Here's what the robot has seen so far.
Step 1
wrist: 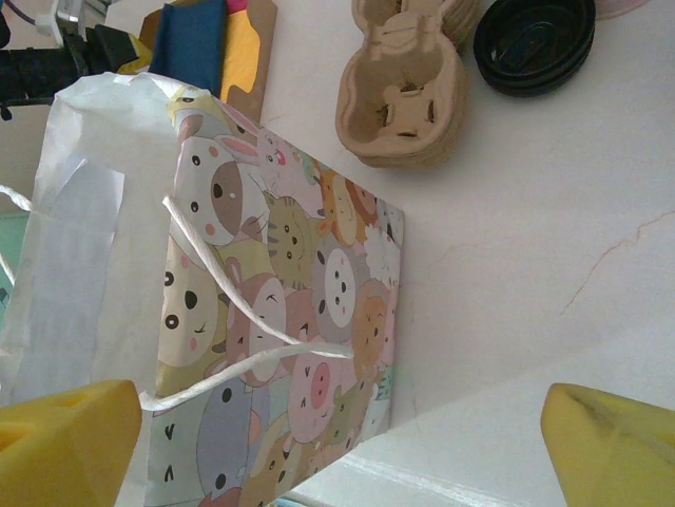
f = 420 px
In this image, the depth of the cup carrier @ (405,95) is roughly 0.380 m.
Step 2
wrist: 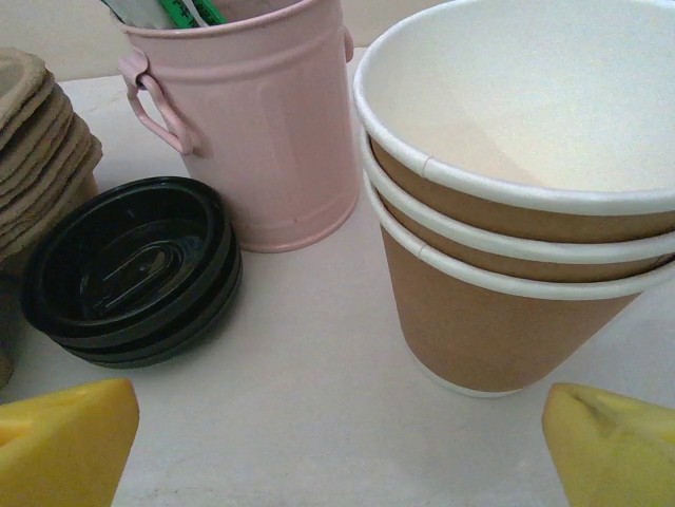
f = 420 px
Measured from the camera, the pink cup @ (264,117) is 0.165 m away.
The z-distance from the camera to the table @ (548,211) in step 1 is 0.343 m.
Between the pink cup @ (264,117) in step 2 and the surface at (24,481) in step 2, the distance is 0.137 m.
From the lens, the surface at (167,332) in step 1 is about 0.160 m away.
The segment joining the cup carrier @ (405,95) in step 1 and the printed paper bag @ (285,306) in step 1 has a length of 0.254 m.
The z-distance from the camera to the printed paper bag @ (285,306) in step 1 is 0.218 m.
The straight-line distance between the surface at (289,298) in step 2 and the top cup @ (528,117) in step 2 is 0.127 m.
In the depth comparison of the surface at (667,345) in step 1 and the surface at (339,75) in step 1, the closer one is the surface at (667,345) in step 1.
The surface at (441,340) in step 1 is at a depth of 0.368 m.
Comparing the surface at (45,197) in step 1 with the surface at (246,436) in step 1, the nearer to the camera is the surface at (246,436) in step 1.
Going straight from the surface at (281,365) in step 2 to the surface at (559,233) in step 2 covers 0.133 m.
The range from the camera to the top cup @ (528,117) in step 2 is 0.134 m.
